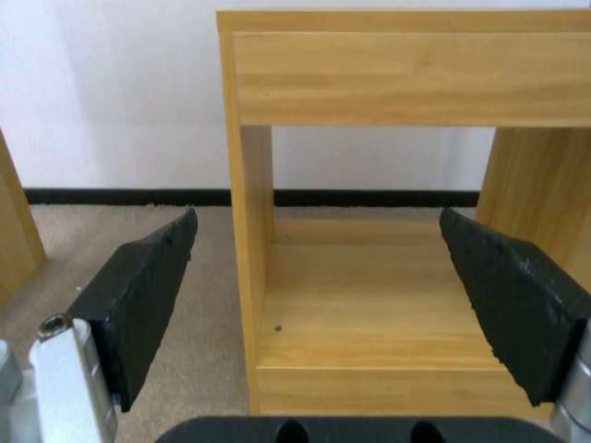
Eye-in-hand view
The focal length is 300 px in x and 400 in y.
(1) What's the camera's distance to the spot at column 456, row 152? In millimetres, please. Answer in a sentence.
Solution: The camera's distance to the spot at column 456, row 152 comes out to 1001 millimeters.
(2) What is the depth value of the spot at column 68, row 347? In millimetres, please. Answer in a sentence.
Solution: Measured from the camera, the spot at column 68, row 347 is 62 millimeters away.
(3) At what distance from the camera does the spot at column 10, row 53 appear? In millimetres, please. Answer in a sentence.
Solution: The camera sees the spot at column 10, row 53 at a depth of 908 millimeters.
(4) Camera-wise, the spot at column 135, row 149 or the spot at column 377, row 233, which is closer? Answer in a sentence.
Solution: Out of the spot at column 135, row 149 and the spot at column 377, row 233, closest to the camera is the spot at column 377, row 233.
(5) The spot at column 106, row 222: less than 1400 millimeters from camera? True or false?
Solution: True
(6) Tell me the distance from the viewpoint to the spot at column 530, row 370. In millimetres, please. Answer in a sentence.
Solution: The scene depth at the spot at column 530, row 370 is 82 millimeters.
